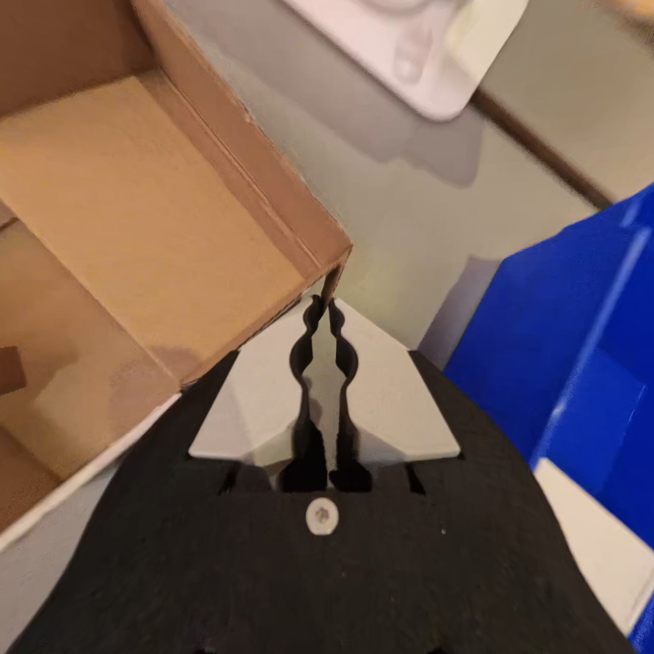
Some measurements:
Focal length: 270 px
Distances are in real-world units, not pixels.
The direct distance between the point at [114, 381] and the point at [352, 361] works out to 6.5 inches.
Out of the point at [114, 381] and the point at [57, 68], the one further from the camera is the point at [114, 381].
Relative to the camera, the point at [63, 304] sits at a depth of 6.7 inches.
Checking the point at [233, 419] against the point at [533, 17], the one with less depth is the point at [233, 419].
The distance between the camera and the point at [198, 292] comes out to 5.6 inches.
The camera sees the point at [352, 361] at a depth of 3.8 inches.
